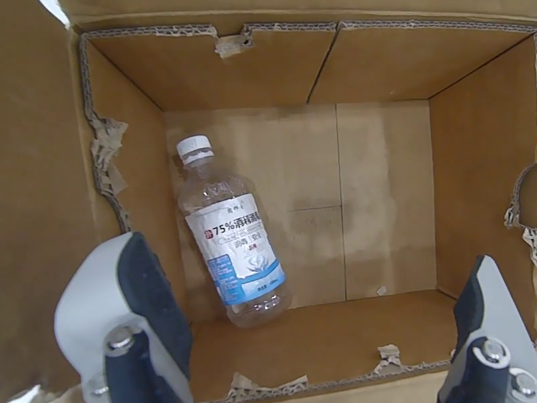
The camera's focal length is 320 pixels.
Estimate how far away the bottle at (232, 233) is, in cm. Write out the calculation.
Real span ≈ 18.0 cm
Opposite edges: (188, 137), (271, 319)
Span in pixels = sqrt((271 - 188)^2 + (319 - 137)^2) = 200 px
Depth = focal length * real span / span in pixels = 320 * 18.0 / 200 = 28.8 cm
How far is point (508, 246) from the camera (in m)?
0.28
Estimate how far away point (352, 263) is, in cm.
37.6
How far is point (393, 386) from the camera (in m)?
0.22
